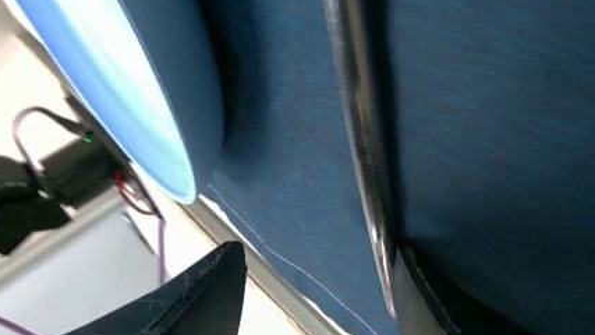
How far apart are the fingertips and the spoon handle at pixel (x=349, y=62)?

My estimate: 64 millimeters.

